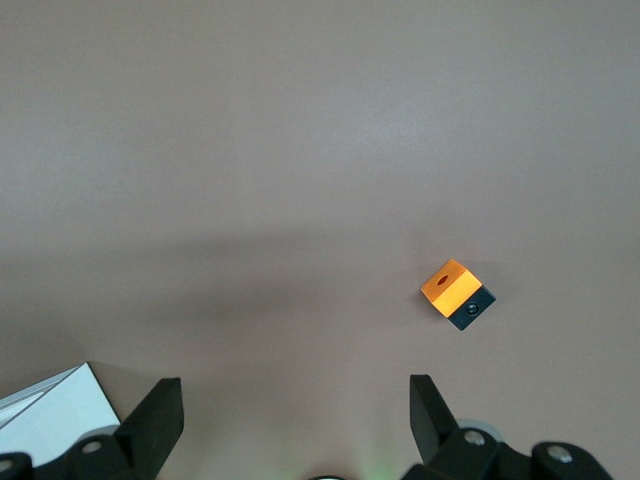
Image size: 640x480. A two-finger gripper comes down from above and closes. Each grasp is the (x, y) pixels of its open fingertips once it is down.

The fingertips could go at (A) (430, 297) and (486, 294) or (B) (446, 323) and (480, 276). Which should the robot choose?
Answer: B

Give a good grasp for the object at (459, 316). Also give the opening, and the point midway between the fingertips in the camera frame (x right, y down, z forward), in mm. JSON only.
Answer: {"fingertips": [[437, 314], [480, 277]], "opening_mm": 87, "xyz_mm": [211, 84, 597]}

